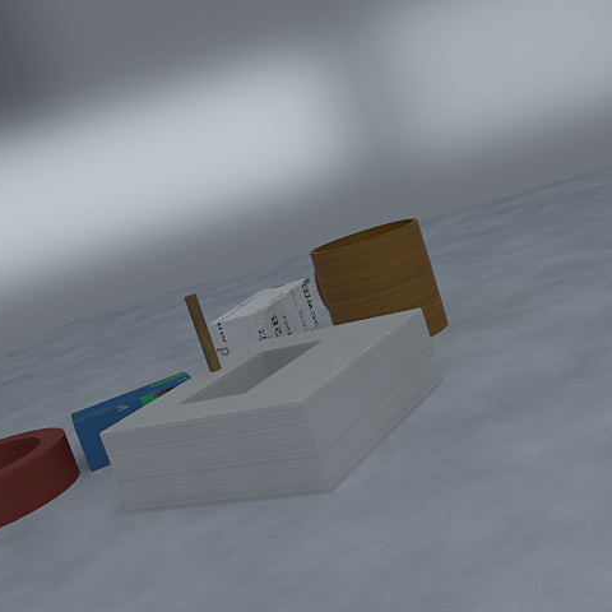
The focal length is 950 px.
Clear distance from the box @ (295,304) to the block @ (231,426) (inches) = 5.0
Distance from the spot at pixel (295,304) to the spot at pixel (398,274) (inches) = 6.2
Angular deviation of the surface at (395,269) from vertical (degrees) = 0
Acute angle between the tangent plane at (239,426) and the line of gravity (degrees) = 0
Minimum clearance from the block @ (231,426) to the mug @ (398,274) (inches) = 2.9
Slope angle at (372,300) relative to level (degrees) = 90
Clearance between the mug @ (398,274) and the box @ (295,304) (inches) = 1.5
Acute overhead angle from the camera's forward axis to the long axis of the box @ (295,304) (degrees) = 22
